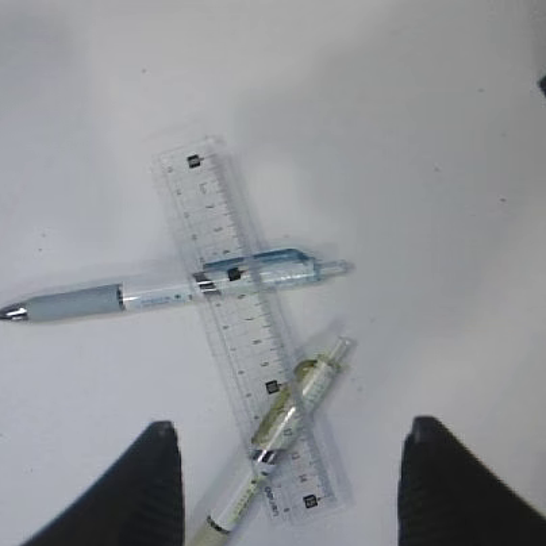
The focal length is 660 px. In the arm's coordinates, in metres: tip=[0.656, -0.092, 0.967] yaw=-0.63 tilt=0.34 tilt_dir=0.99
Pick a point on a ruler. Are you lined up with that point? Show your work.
Ruler: pixel (245, 318)
Going straight down, the gripper lands at: (287, 321)
Gap right in the picture ≈ -0.018 m
Gap up in the picture ≈ 0.001 m
Picture right, in the arm's axes = (cos(yaw), sin(yaw)) = (cos(-0.63), sin(-0.63)) = (0.808, -0.589)
Picture up, in the arm's axes = (-sin(yaw), cos(yaw)) = (0.589, 0.808)
Move = gap right * picture right + gap up * picture up = -0.018 * (0.808, -0.589) + 0.001 * (0.589, 0.808) = (-0.014, 0.011) m
Goal = tip + move = (0.656, -0.092) + (-0.014, 0.011) = (0.642, -0.081) m
Length of the move = sqrt((-0.014)^2 + 0.011^2) = 0.018 m
Lined up (within 0.02 m)? 0.018 < 0.02, so yes
